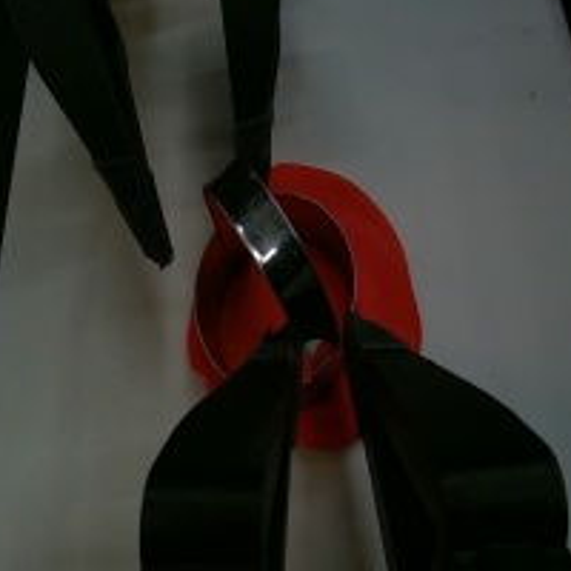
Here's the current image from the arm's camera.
front-most of the spot at x=546, y=492, the spot at x=503, y=167: the spot at x=546, y=492
spatial distance the spot at x=546, y=492 to the spot at x=503, y=167: 5.7 in
camera range to the spot at x=358, y=49: 8.5 in
the spot at x=563, y=226 depth value: 7.0 in
more distant: the spot at x=75, y=466 or the spot at x=246, y=381: the spot at x=75, y=466
the spot at x=144, y=449 observed depth: 6.8 in
the spot at x=563, y=226 ↔ the spot at x=144, y=449 distance: 7.1 in
3D dist the spot at x=246, y=381 to the spot at x=75, y=466: 4.2 in
